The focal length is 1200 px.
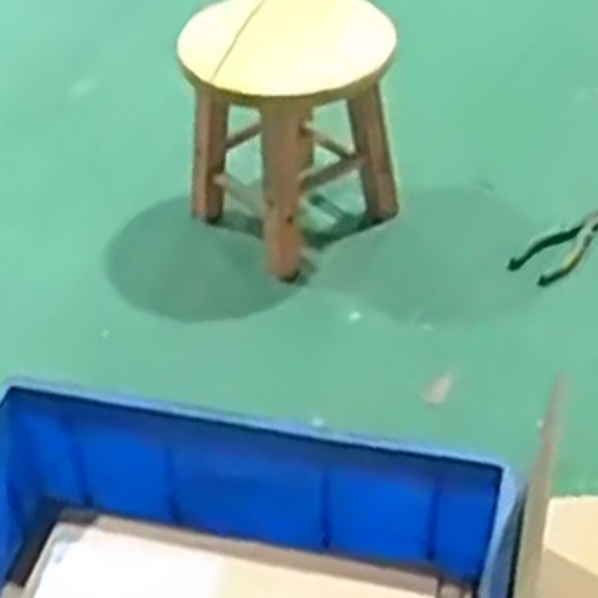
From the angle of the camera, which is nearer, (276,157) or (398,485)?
(398,485)

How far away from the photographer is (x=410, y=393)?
1.457 meters

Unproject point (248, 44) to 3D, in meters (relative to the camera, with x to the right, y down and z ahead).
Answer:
(-0.064, -0.310, 1.513)

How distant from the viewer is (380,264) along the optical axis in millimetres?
1593

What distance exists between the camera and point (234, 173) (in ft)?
5.400

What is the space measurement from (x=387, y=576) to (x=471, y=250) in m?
0.636

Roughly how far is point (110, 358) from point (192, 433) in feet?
1.658

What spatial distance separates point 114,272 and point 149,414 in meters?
0.542

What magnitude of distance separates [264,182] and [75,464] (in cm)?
48.8

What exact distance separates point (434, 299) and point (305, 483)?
0.545 m

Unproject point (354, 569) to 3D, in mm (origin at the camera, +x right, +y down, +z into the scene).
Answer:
(51, 246, 1081)

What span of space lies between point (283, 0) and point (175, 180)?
56.9 cm

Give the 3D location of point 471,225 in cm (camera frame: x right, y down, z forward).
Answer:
(22.3, -9.3, 160.5)

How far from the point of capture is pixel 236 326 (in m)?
1.539

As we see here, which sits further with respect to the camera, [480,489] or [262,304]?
[262,304]

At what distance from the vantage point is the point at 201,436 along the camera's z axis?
43.80 inches

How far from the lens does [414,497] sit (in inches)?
41.52

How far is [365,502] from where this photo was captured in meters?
1.093

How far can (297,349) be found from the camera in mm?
1525

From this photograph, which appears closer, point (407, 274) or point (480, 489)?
point (480, 489)

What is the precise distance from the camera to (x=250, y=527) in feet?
3.802
